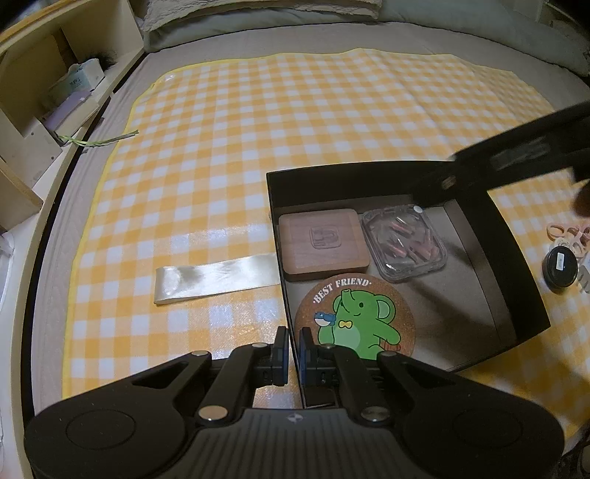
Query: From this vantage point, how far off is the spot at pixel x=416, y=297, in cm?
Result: Roughly 22.4 cm
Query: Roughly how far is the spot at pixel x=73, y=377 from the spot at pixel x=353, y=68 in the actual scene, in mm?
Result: Roughly 645 mm
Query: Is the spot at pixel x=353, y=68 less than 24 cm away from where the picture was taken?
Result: No
